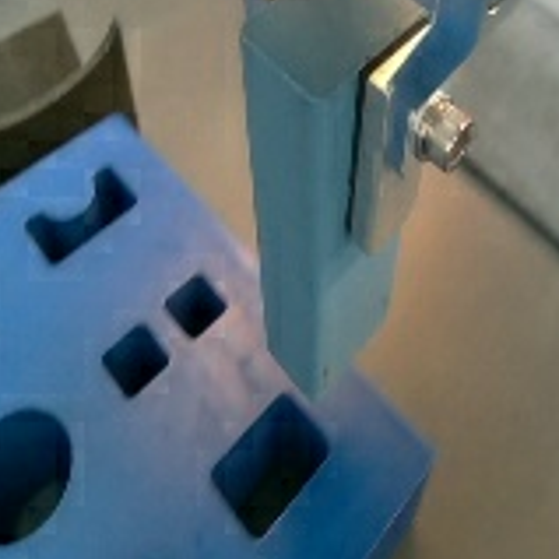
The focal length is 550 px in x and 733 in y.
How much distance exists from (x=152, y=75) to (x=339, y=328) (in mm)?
304

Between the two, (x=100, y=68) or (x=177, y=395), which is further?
(x=100, y=68)

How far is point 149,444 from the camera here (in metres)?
0.219

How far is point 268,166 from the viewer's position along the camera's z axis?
144 mm

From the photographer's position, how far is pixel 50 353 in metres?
0.241

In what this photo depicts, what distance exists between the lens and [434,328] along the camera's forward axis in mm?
307

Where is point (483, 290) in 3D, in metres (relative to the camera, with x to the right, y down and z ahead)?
(0.120, 0.005, 0.320)

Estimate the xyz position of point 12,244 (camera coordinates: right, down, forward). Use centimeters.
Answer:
(-13.0, -1.3, 27.2)

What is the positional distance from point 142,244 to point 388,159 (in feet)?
0.558

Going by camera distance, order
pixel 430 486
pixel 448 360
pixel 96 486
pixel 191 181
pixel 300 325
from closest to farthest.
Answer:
1. pixel 300 325
2. pixel 96 486
3. pixel 430 486
4. pixel 448 360
5. pixel 191 181

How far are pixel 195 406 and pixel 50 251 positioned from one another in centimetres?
12.0

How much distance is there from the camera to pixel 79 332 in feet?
0.808

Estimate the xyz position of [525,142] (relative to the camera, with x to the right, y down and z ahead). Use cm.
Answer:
(15.9, -6.6, 34.9)

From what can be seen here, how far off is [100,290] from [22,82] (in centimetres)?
19.6

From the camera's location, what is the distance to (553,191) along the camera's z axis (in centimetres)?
33.8

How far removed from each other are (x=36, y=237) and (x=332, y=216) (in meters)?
0.198

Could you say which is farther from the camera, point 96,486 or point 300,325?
point 96,486

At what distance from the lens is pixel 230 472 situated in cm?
22.6

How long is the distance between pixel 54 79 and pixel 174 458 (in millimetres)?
272

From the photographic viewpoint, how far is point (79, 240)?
291 mm

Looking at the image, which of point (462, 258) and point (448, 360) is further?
point (462, 258)

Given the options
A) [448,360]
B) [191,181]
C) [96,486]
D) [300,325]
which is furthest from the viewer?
[191,181]

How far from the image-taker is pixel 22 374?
0.236m
